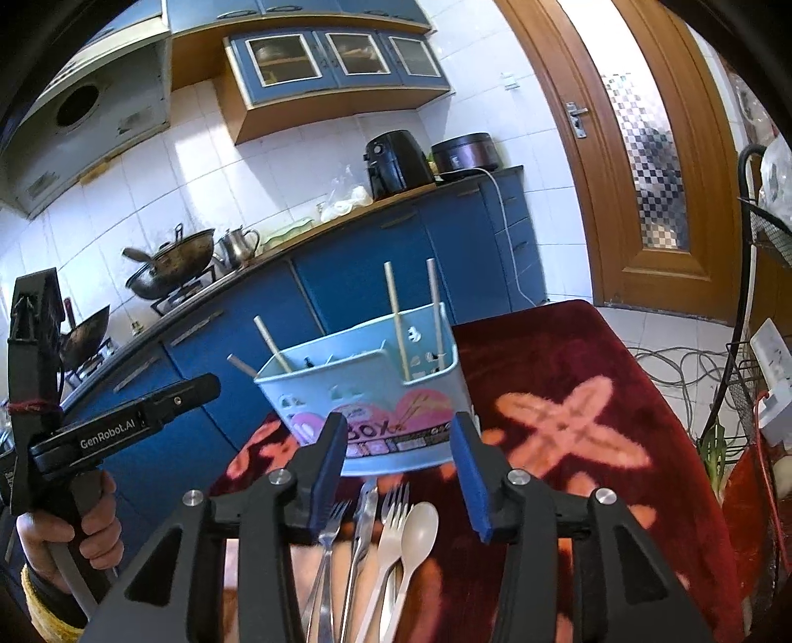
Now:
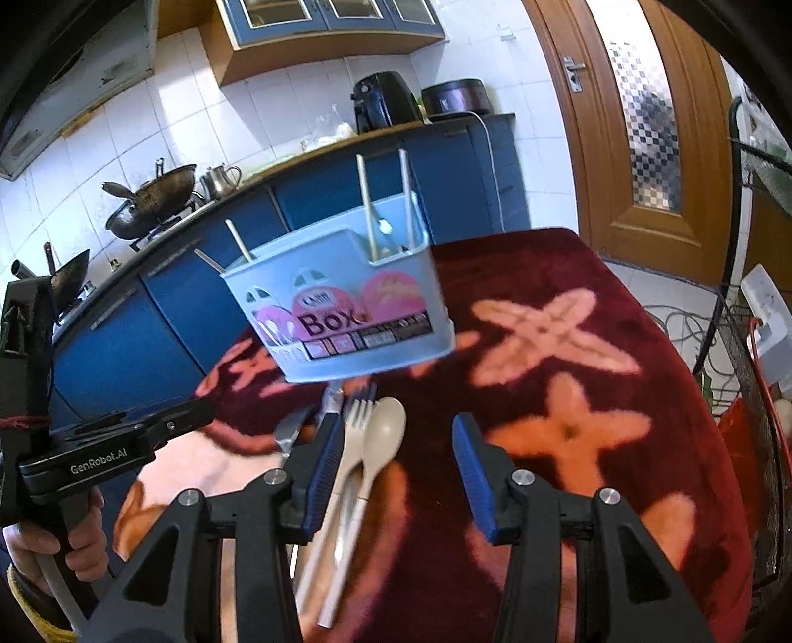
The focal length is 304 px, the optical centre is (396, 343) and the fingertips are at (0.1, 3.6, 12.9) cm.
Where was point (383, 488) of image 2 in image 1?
[420, 583]
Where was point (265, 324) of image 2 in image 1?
[301, 427]
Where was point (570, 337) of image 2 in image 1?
[588, 432]
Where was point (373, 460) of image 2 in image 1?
[411, 561]
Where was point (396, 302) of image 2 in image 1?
[428, 415]
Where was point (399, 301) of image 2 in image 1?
[430, 414]
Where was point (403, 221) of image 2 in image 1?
[432, 332]
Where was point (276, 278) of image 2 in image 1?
[312, 390]
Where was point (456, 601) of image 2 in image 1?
out of view
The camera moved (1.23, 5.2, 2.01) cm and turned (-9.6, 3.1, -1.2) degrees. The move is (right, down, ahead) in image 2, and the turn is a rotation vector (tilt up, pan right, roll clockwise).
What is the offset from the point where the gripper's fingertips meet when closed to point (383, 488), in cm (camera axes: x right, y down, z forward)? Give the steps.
In image 1: (420, 583)
Lens distortion: too large to triangulate
Estimated depth ≈ 18.1 cm
Right of the camera ≈ -0.9 cm
Down from the camera ≈ 9.4 cm
Offset = (right, down, depth) − fingertips = (-0.9, 9.4, 18.1) − (0.1, 3.6, 12.9) = (-1.0, 5.8, 5.2) cm
Between the fingers? no
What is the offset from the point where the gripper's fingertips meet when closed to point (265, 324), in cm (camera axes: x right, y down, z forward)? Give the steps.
In image 1: (301, 427)
Lens distortion: too large to triangulate
Estimated depth ≈ 27.2 cm
Right of the camera ≈ -12.6 cm
Down from the camera ≈ -1.8 cm
Offset = (right, down, depth) − fingertips = (-12.6, -1.8, 27.2) − (0.1, 3.6, 12.9) = (-12.7, -5.4, 14.3) cm
Between the fingers? no
